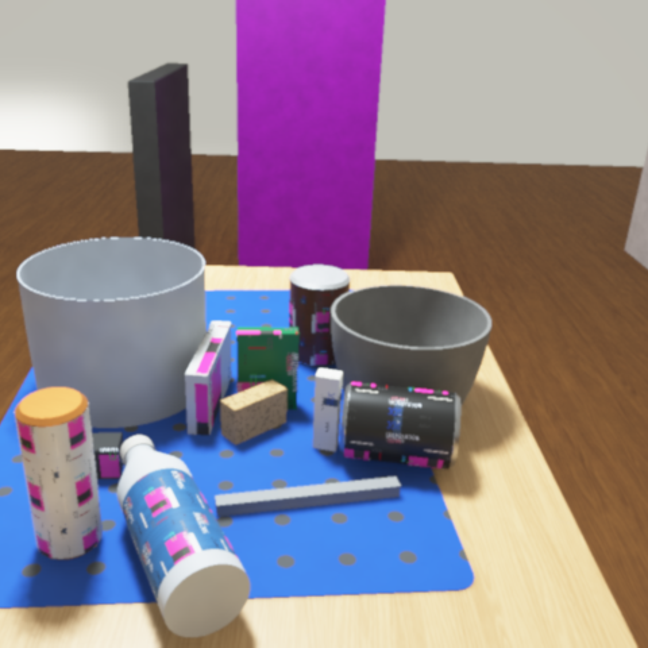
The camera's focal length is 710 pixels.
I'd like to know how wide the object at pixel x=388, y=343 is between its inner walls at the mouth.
6.6 inches
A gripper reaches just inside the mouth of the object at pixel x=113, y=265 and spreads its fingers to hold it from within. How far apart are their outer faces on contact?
7.6 inches
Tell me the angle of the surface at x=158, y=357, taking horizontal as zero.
89°
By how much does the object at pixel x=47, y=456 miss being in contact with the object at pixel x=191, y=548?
0.6 inches
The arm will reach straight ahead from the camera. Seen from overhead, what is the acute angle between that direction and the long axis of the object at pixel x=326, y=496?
76°
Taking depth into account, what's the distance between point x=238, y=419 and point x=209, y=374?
2.1 inches
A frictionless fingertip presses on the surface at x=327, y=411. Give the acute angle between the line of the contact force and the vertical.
90°
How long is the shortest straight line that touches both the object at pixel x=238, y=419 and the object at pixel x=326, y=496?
3.6 inches
